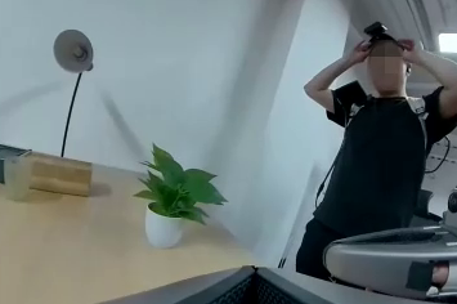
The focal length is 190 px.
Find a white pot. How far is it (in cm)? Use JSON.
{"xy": [164, 231], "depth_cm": 37.7}
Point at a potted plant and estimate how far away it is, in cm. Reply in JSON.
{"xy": [175, 192], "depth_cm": 37.3}
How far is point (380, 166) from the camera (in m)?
0.625
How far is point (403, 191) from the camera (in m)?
0.582
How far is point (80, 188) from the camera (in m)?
0.461
